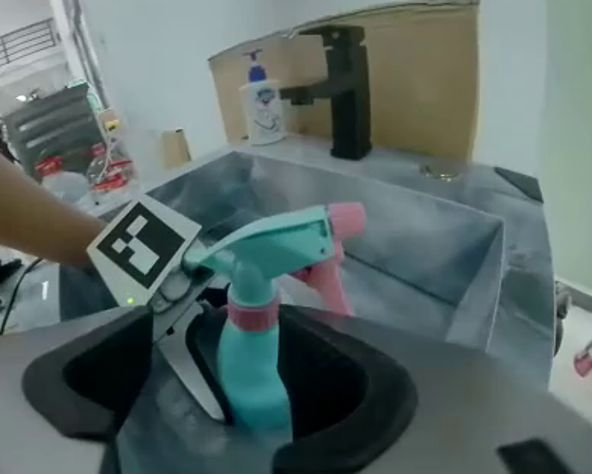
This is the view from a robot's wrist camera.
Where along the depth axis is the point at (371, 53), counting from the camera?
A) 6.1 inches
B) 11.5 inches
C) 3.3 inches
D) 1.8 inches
B
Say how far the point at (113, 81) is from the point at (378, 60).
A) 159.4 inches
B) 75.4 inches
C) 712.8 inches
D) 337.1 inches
B
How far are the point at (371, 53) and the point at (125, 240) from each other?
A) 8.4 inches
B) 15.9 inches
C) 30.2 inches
B
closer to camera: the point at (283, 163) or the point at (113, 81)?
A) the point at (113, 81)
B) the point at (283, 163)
B
